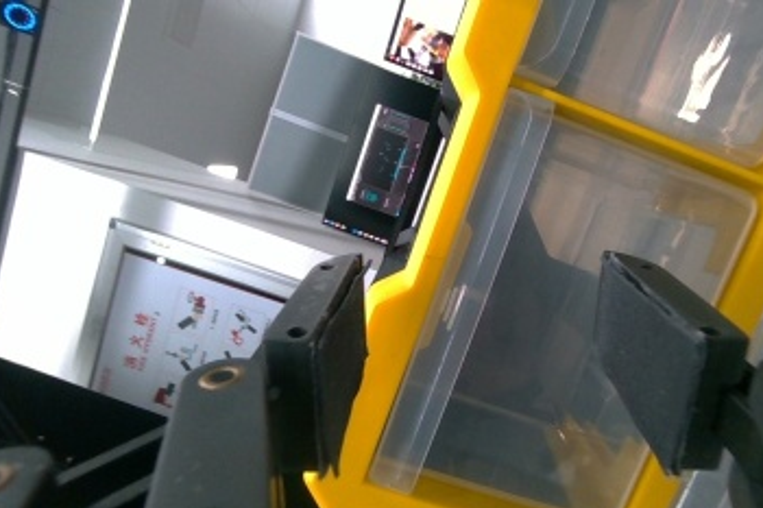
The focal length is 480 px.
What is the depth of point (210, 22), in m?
2.140
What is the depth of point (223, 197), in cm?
157.5
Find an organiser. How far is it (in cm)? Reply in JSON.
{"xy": [509, 419], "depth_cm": 14.7}
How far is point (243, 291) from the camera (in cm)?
130.1
